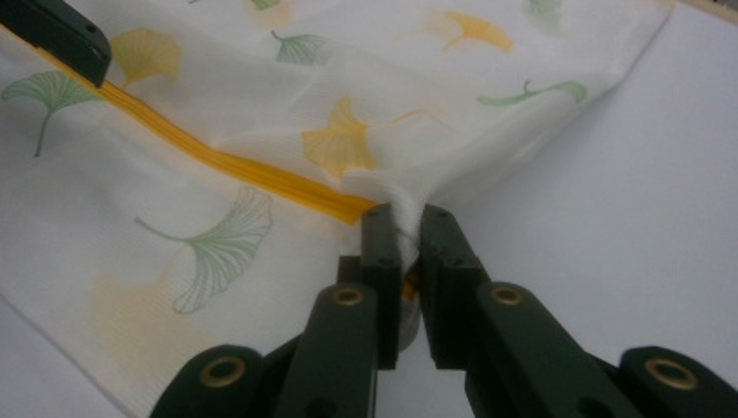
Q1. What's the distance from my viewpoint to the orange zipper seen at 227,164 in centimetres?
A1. 18.1 centimetres

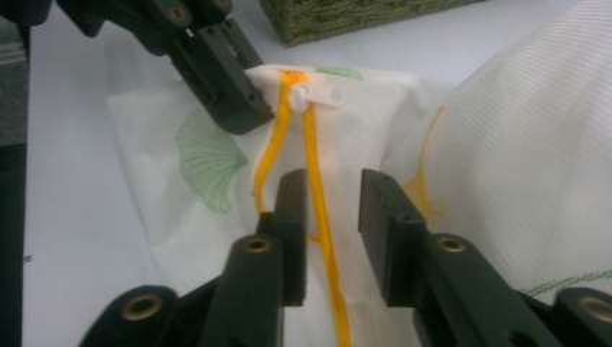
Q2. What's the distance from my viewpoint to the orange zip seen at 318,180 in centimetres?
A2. 11.5 centimetres

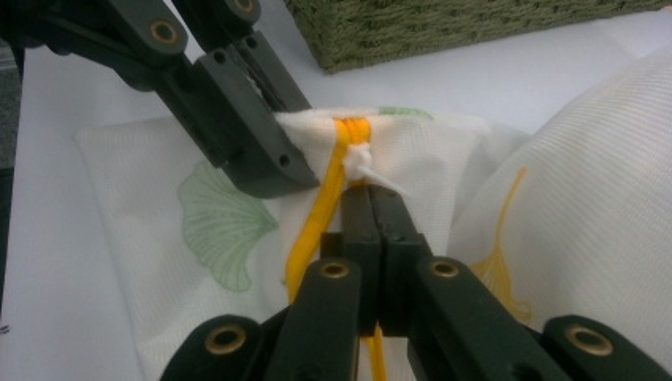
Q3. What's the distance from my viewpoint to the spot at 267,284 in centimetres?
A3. 14.5 centimetres

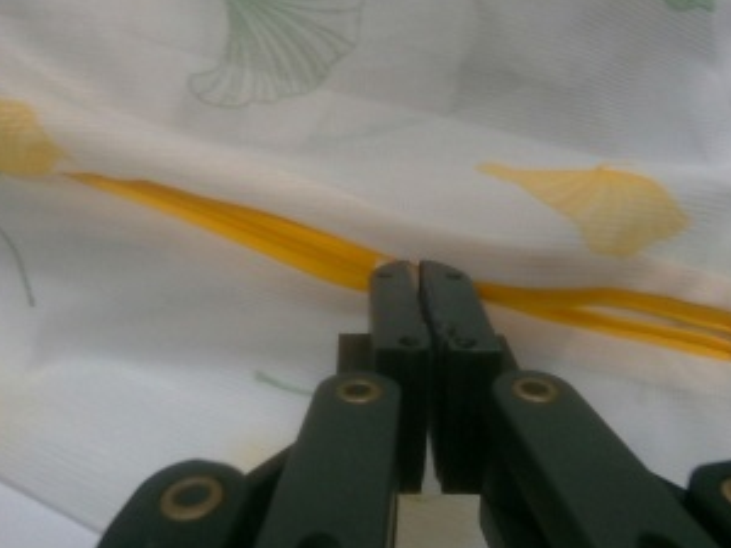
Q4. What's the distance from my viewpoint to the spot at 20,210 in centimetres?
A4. 14.2 centimetres

